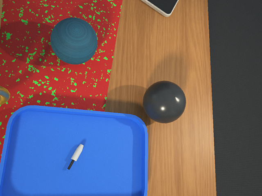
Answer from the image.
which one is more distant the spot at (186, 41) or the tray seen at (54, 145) I think the spot at (186, 41).
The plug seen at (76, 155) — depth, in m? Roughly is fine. The plug seen at (76, 155) sits about 0.31 m away.
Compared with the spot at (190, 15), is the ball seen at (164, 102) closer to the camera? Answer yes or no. yes
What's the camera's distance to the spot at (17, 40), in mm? Estimated at 341 mm.
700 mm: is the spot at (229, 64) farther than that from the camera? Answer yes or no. yes
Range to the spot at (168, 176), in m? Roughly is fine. About 0.36 m from the camera.
